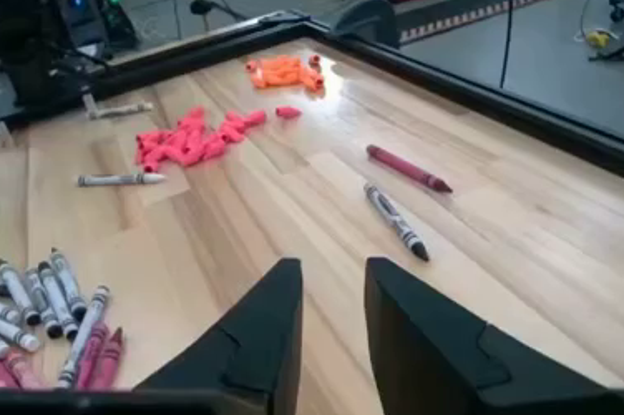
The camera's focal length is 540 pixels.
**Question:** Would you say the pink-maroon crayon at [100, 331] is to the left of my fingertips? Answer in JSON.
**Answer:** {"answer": true}

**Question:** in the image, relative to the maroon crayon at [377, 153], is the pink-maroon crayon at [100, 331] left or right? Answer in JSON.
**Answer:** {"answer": "left"}

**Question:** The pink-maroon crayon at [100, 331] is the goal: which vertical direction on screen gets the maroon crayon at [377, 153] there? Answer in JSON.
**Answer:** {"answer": "down"}

